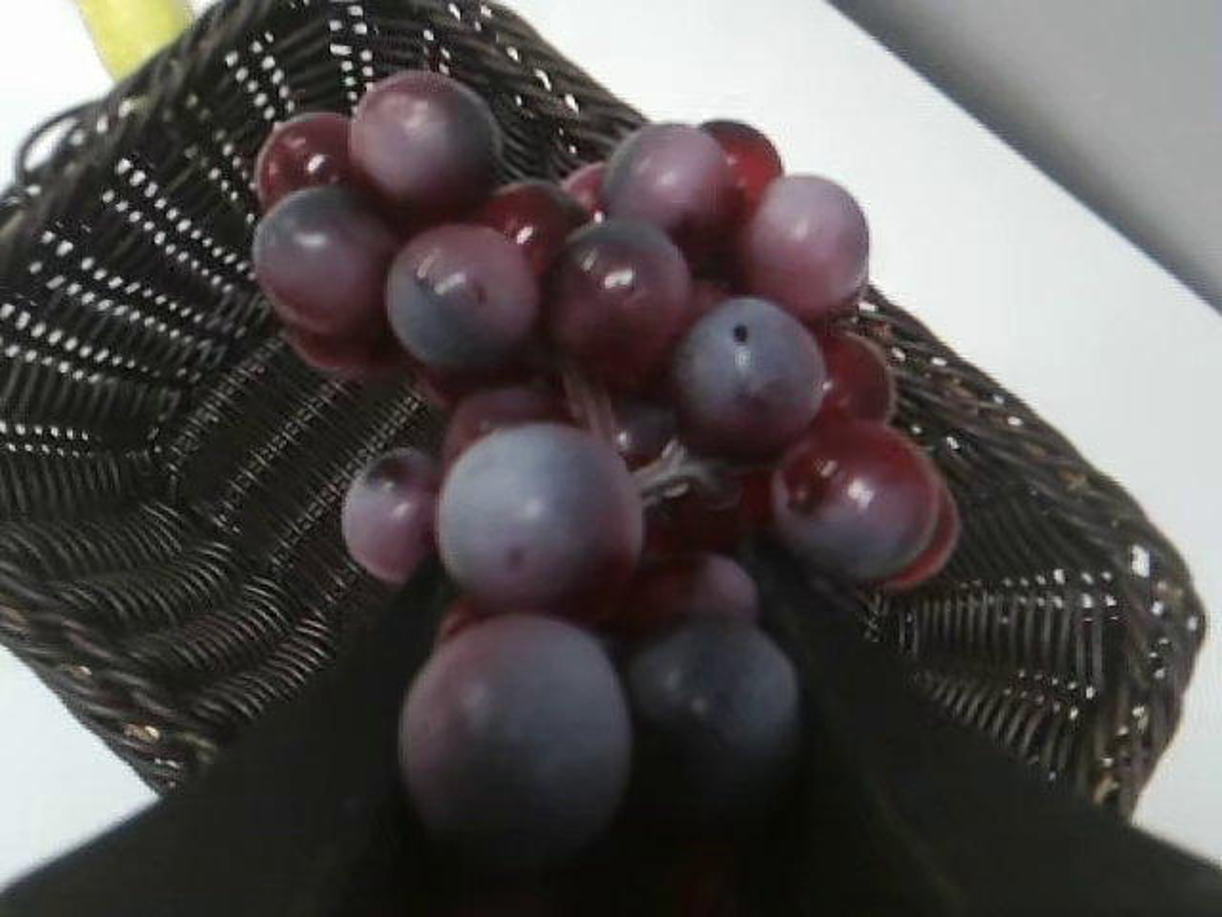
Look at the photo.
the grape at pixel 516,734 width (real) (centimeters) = 1.9
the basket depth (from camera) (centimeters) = 27.9
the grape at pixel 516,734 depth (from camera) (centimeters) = 7.2
